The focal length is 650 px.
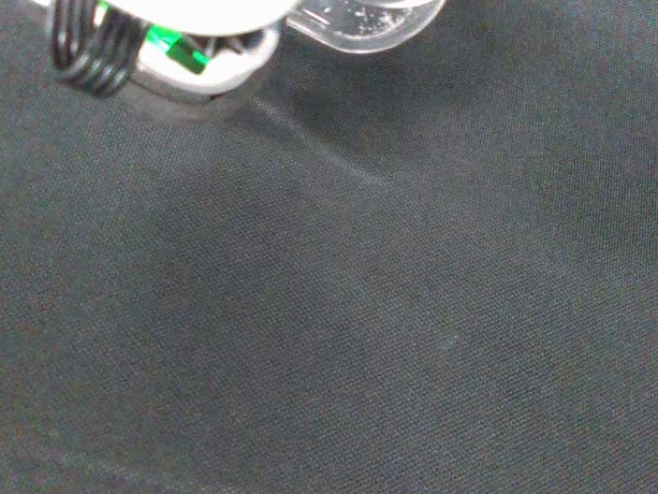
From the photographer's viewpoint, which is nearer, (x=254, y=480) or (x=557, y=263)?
(x=254, y=480)

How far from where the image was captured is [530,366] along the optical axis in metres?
0.14

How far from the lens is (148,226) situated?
13.7cm

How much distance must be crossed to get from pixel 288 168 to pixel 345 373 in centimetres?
4.7

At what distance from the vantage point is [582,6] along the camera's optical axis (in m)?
0.17

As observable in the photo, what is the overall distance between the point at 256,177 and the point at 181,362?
0.141 feet

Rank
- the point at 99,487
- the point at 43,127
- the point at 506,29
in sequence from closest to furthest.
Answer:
1. the point at 99,487
2. the point at 43,127
3. the point at 506,29

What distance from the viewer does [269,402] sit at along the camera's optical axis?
12.9cm

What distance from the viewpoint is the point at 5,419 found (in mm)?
121

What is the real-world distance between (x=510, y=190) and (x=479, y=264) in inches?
0.82

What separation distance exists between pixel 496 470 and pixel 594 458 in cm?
2.2

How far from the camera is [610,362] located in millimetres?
143

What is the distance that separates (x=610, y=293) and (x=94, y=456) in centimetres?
11.3

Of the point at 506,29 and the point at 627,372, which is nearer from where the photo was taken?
the point at 627,372

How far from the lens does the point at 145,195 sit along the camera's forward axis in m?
0.14

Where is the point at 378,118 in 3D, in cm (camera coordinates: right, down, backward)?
(1.2, -3.0, -15.4)

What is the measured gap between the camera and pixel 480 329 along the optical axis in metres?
0.14

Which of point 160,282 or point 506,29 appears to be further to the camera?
point 506,29

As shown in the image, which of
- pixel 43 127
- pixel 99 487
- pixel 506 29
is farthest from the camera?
pixel 506 29

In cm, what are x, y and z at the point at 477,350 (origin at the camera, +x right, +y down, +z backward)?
(3.1, 2.2, -13.9)

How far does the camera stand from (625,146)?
0.16 metres

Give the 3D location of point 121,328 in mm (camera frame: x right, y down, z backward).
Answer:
(-41, 16, -129)

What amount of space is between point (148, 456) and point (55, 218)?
51 mm
